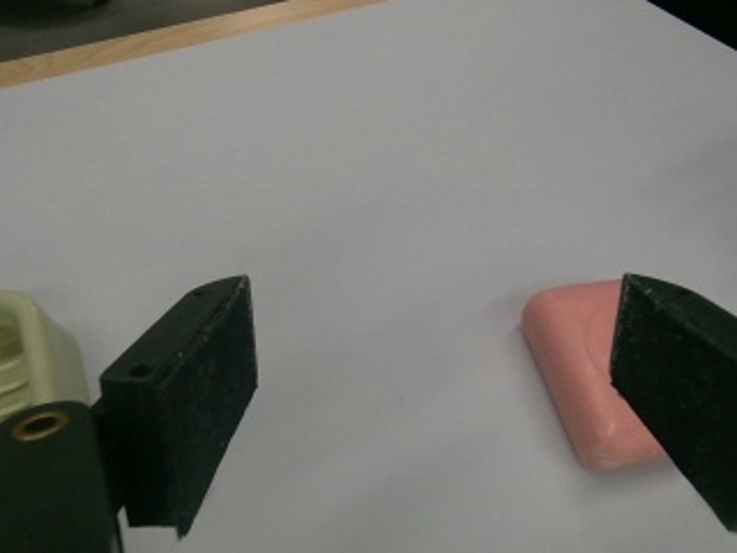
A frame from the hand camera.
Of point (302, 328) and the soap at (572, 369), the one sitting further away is point (302, 328).
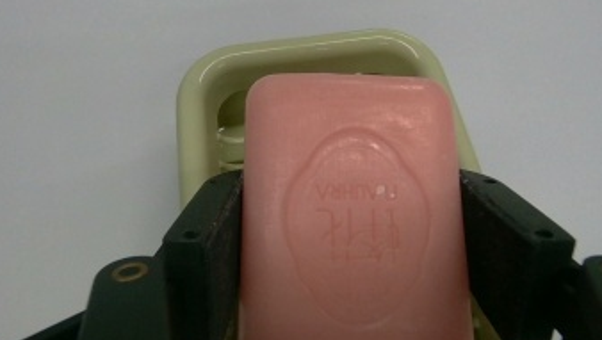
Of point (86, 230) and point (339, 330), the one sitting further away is point (86, 230).
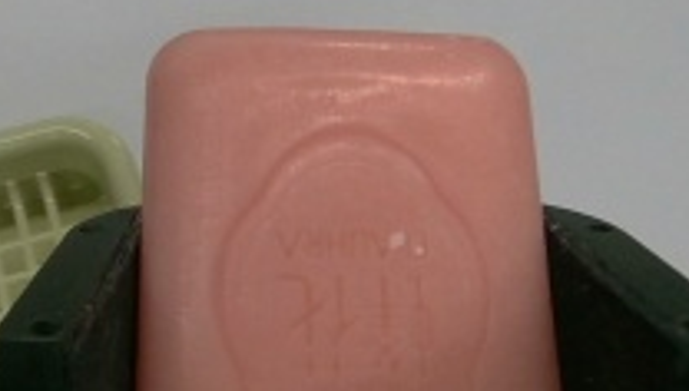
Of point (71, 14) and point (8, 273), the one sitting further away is point (71, 14).
